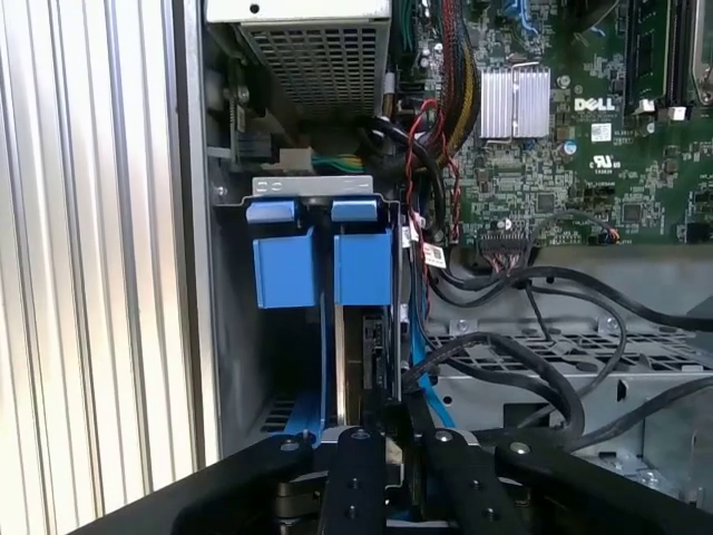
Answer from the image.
Looking at this photo, what's the depth of the point at [175, 299], in centimetres? Number only.
Answer: 32.7
I'm trying to figure out if the point at [488, 66] or the point at [257, 334] is closer to the camera. Which?
Answer: point at [257, 334]
what is distance of the point at [290, 449] to the camera
(Unit: centimetres) Number only.
Answer: 10.5
What distance is there between the point at [488, 66] and the point at [175, 299], in centimetres? Number only.
Answer: 27.2
Range to the point at [634, 252], in centimetres? Number only.
Answer: 30.7
